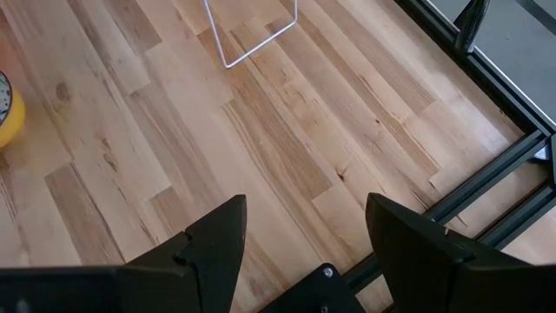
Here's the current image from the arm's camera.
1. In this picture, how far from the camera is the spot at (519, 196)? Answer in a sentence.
Along the camera's viewing axis, the spot at (519, 196) is 340 millimetres out.
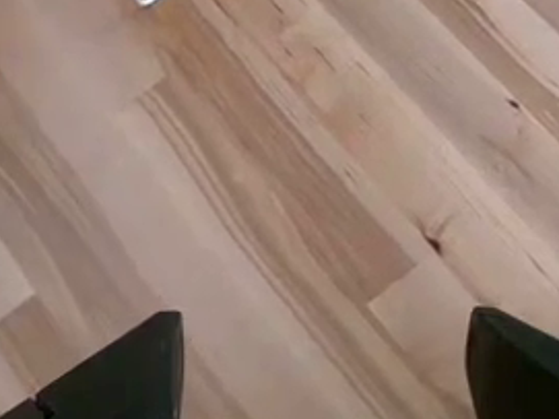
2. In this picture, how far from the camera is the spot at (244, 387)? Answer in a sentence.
Along the camera's viewing axis, the spot at (244, 387) is 333 millimetres out.
